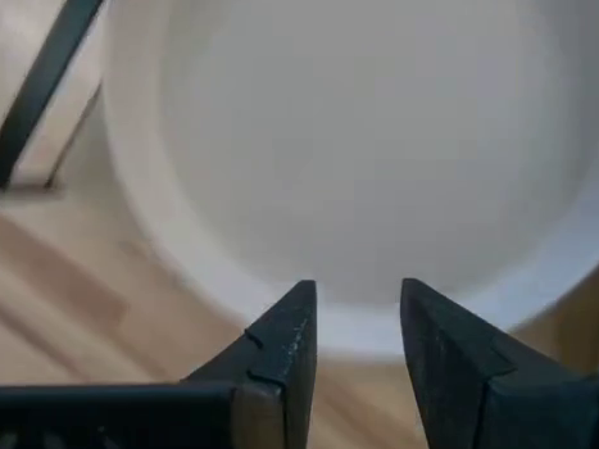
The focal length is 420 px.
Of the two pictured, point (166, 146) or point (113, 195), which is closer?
point (166, 146)

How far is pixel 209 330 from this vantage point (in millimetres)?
344

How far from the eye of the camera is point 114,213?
34.5cm

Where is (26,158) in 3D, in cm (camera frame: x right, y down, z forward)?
(-9.8, -2.4, 15.3)

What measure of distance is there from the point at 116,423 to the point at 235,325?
0.31 meters

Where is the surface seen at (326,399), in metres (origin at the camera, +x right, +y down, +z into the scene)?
(0.022, 0.142, 0.335)

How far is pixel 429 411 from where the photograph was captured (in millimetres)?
83

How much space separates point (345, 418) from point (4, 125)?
11.90 inches

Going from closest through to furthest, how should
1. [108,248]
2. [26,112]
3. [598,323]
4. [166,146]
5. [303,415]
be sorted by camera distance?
[303,415]
[26,112]
[166,146]
[598,323]
[108,248]

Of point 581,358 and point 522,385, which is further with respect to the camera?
point 581,358

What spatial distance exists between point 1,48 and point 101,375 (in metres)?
0.28

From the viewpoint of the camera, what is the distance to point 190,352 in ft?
1.14

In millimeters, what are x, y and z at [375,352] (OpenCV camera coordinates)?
(32, 54, 173)

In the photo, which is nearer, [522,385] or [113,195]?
[522,385]

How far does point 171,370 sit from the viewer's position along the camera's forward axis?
1.158 ft

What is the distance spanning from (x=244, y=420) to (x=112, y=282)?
350 mm

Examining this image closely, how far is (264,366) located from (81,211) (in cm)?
33.7

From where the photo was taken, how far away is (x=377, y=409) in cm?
32.9

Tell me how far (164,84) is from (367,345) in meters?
0.14

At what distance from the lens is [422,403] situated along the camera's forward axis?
0.286ft

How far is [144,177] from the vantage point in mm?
178

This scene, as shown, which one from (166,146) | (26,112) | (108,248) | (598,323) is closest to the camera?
(26,112)

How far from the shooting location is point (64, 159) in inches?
6.97
